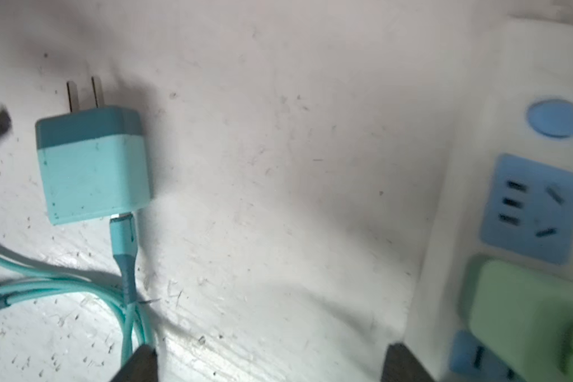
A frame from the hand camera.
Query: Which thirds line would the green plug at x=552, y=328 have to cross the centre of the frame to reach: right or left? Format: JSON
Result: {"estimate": "left"}
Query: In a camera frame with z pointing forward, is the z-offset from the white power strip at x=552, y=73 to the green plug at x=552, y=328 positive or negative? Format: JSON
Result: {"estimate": "negative"}
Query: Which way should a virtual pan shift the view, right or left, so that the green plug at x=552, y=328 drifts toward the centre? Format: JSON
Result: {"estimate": "right"}
